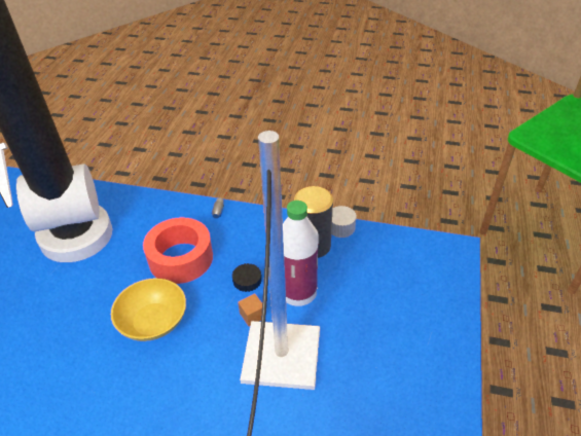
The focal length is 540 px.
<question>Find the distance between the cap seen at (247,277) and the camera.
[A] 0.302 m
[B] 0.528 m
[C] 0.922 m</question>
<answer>[C] 0.922 m</answer>
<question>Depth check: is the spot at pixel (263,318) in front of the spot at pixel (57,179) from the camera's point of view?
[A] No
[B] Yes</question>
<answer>[B] Yes</answer>
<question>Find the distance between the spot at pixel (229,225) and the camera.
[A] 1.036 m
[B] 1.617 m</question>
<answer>[A] 1.036 m</answer>
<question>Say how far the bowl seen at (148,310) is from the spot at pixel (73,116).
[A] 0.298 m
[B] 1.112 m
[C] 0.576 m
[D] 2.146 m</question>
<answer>[D] 2.146 m</answer>
